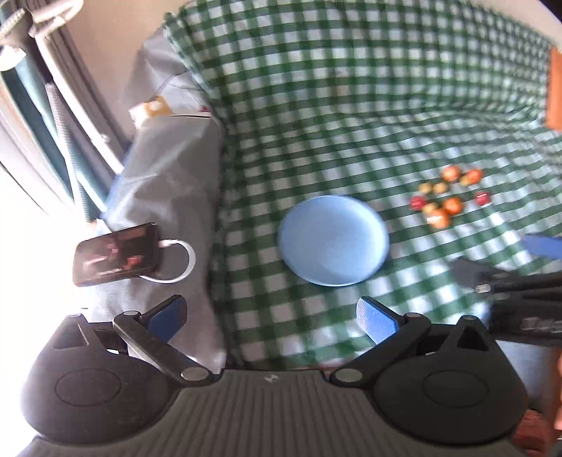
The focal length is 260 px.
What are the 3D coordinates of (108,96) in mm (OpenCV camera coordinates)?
(-655, -546, 775)

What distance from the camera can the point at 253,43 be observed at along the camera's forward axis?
0.55 m

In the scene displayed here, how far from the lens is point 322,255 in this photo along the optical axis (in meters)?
0.48

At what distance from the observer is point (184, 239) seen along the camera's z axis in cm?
39.0

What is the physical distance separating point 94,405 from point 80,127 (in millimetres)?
913

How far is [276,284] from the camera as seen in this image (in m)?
0.46

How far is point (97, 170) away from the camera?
75.9 cm

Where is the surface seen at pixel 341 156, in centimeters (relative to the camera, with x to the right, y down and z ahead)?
(17.0, -19.6, 61.6)

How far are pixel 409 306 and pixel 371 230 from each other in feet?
0.54

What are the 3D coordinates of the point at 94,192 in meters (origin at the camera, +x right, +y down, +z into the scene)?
(-0.637, -0.151, 0.764)

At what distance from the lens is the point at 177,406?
0.151 ft

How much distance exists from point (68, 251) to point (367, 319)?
121.5 cm

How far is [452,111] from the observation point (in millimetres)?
644

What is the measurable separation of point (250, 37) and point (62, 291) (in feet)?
3.65

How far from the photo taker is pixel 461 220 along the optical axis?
1.555 feet

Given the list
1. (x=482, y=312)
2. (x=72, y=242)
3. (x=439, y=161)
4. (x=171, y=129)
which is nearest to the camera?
(x=482, y=312)

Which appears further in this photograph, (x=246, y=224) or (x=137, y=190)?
(x=246, y=224)

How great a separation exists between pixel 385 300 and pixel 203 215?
358 mm

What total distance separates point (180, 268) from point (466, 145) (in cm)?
80.0

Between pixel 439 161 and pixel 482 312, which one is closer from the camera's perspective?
pixel 482 312

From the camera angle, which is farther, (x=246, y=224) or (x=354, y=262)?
(x=246, y=224)

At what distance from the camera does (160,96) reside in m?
0.59

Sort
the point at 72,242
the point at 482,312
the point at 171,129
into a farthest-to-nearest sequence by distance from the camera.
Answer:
the point at 72,242, the point at 171,129, the point at 482,312
